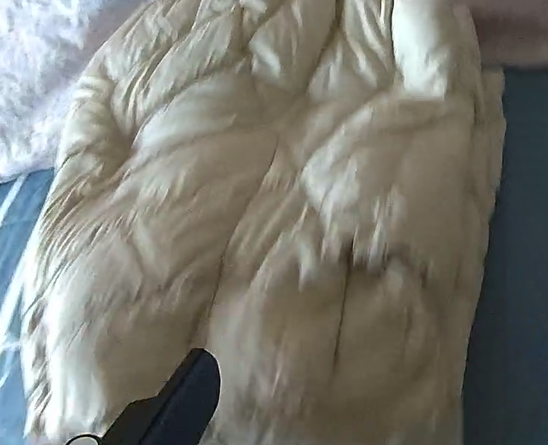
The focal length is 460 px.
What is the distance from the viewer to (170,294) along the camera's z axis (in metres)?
0.19

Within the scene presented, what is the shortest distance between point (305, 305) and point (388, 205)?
5.0 centimetres

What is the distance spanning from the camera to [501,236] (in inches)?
8.57

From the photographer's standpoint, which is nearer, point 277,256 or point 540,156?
point 277,256

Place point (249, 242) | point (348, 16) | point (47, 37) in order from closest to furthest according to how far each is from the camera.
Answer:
point (249, 242)
point (348, 16)
point (47, 37)

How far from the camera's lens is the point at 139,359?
0.17m

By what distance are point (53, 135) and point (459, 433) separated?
0.49 metres

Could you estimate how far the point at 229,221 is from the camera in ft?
0.67

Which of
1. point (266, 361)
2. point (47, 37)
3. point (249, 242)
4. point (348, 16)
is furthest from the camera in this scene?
point (47, 37)

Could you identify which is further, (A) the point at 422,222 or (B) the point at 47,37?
(B) the point at 47,37

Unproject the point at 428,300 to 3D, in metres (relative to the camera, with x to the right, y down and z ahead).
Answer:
(0.054, 0.028, 0.153)

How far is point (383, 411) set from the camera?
146 mm

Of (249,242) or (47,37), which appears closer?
(249,242)

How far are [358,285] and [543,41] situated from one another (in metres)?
0.24

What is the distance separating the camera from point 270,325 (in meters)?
0.15

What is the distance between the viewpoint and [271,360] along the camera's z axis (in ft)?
0.48

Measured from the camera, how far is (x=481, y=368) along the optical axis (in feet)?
0.61

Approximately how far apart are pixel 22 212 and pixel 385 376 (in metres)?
0.52

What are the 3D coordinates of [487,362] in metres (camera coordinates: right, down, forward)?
(0.096, 0.065, 0.186)

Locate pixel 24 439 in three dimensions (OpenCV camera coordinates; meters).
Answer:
(-0.213, 0.166, 0.299)

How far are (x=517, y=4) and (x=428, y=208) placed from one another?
0.655ft

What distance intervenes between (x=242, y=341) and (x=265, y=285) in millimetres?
23

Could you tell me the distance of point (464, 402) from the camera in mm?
181
